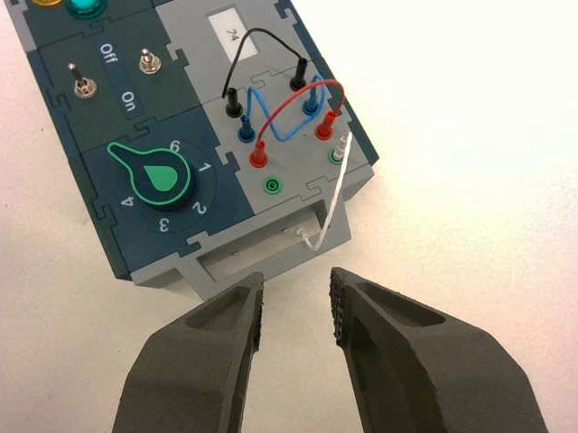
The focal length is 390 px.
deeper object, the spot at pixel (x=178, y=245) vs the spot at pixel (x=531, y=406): spot at pixel (x=178, y=245)
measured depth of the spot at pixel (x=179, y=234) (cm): 27.9
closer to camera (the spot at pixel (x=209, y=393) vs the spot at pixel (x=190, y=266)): spot at pixel (x=209, y=393)
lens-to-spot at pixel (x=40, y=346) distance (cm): 33.3
